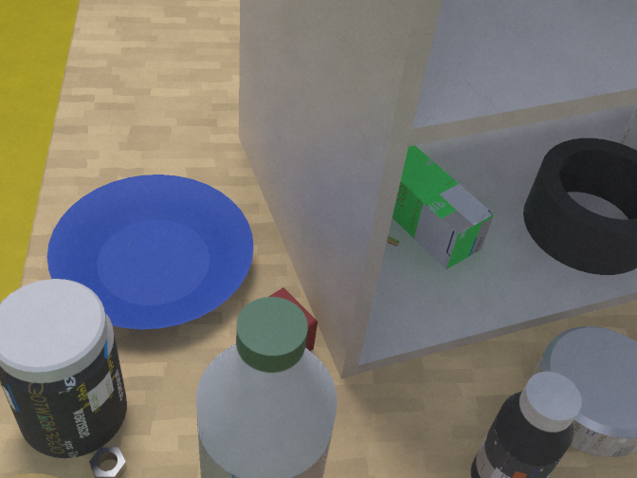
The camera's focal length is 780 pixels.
distance camera to the can at x=609, y=389 (inches) = 20.1
more distant: pixel x=27, y=232 or the bottle at x=265, y=399 = pixel x=27, y=232
Euclidean distance the nut at x=107, y=455 to the can at x=609, y=389 (inches) = 12.8
the nut at x=107, y=455 observed depth (inches) = 19.0
